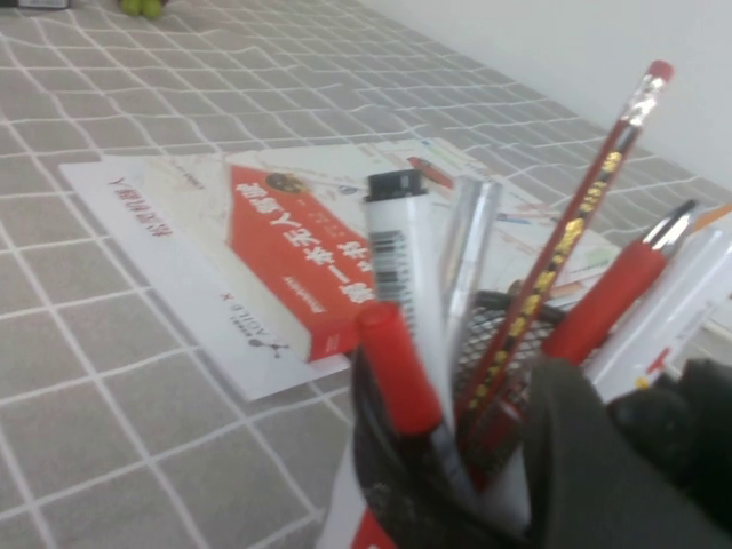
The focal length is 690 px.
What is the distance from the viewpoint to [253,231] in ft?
1.163

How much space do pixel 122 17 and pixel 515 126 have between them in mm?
398

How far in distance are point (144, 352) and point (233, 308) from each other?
50mm

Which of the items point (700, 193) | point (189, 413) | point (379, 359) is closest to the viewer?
point (379, 359)

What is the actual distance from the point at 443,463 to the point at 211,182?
0.285m

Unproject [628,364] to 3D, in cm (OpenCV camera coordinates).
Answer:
(6.7, 2.0, 17.1)

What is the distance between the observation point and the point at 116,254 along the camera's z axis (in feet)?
1.128

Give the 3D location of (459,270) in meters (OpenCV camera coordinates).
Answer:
(0.026, -0.003, 0.178)

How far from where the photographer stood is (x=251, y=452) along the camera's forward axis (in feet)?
0.843

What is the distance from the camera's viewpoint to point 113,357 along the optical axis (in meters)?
0.283

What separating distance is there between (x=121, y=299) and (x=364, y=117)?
34.8 cm

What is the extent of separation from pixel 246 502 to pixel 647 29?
2.206 feet

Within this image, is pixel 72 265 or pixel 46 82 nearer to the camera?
pixel 72 265

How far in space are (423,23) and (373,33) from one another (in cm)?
9.9

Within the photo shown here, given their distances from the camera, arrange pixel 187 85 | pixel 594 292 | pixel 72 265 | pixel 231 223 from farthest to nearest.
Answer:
pixel 187 85, pixel 231 223, pixel 72 265, pixel 594 292

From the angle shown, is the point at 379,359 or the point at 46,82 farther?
the point at 46,82

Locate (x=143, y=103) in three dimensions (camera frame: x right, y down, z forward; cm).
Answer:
(-15.8, -13.2, 51.4)

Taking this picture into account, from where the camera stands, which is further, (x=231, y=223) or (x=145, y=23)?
(x=145, y=23)

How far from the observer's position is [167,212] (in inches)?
14.96

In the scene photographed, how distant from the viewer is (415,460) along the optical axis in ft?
0.446

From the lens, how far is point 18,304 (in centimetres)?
29.7

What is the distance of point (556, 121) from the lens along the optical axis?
738 millimetres

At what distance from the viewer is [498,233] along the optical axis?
16.71 inches
